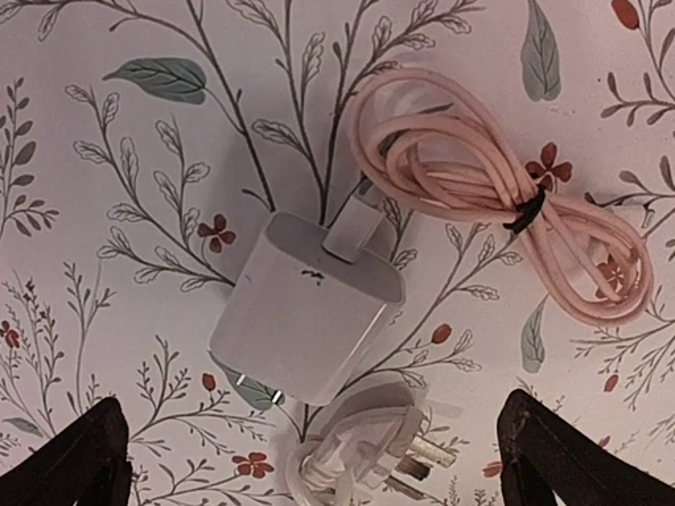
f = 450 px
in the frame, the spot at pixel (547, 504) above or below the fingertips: below
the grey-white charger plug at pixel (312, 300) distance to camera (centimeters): 11.0
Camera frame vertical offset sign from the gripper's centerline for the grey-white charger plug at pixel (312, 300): up
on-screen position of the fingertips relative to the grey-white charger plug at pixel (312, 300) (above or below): below
